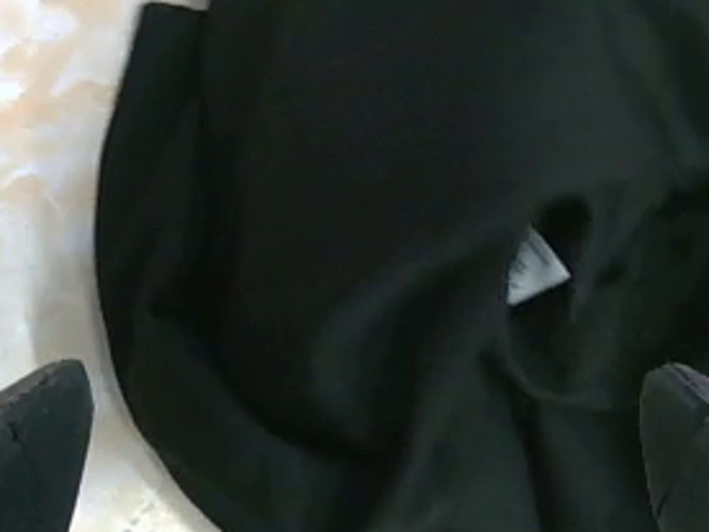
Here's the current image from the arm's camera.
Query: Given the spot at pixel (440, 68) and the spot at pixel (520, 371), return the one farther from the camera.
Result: the spot at pixel (520, 371)
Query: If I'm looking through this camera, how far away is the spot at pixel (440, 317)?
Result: 26.8 centimeters
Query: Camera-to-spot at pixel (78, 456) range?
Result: 14.5 centimeters
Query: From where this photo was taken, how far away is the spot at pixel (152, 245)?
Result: 29.7 centimeters
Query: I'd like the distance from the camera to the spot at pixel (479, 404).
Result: 33.2 centimeters
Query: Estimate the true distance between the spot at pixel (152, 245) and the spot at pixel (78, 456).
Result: 15.6 centimeters
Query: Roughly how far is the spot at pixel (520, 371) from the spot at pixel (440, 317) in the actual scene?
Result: 7.9 centimeters
